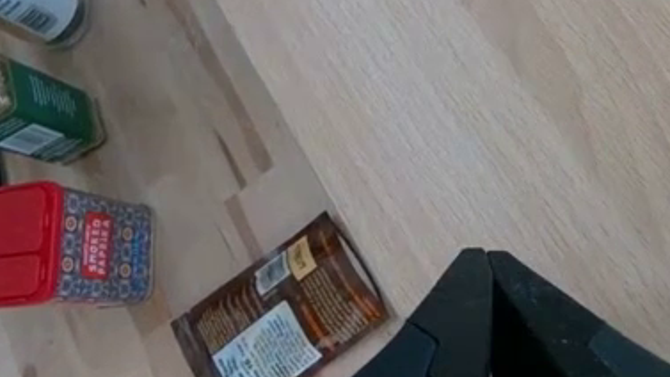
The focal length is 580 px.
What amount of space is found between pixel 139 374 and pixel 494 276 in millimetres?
354

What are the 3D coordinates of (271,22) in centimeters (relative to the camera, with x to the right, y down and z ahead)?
(-2.4, -6.5, 22.9)

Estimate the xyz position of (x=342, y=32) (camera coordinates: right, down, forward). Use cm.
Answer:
(0.3, -5.8, 21.6)

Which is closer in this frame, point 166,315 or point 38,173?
point 166,315

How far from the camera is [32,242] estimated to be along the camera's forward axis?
1.098ft

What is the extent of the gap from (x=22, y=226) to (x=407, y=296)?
0.244 meters

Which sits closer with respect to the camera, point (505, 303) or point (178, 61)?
point (505, 303)

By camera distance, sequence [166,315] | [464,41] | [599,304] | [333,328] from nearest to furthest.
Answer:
[599,304] → [464,41] → [333,328] → [166,315]

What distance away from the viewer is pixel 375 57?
209mm

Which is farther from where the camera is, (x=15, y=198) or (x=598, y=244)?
(x=15, y=198)

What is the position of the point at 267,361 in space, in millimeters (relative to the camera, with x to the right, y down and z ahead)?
(-38, 102, 351)

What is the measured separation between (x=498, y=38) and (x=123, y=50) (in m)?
0.340

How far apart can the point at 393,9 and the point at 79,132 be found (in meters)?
0.290

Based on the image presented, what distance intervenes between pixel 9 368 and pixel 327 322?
23.6cm

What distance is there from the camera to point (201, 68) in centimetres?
42.4

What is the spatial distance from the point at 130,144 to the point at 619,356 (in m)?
0.414

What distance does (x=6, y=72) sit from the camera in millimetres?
381

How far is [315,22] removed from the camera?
0.726 feet

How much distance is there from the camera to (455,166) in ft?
0.623

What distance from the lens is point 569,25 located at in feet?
0.607

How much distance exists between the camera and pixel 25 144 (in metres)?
0.410

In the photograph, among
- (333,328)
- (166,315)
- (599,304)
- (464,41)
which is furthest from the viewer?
(166,315)

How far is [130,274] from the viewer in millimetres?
385
